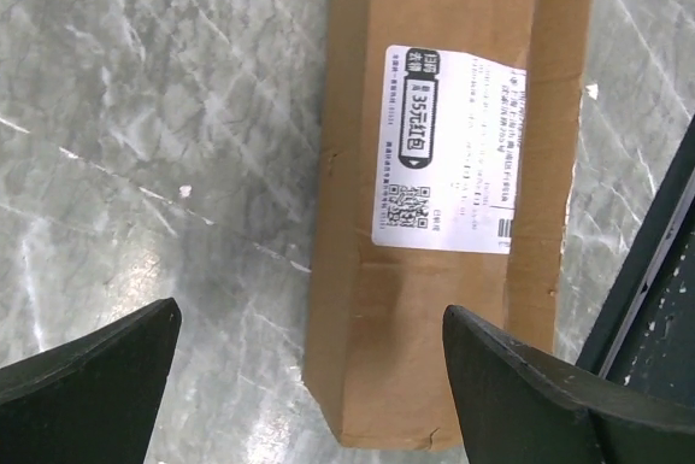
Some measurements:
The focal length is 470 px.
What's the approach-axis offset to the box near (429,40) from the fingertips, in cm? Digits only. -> 9.4
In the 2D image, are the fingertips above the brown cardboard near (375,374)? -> yes
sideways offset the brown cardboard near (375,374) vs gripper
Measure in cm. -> right 2.5
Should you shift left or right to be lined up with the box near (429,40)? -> right
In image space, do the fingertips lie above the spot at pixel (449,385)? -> yes
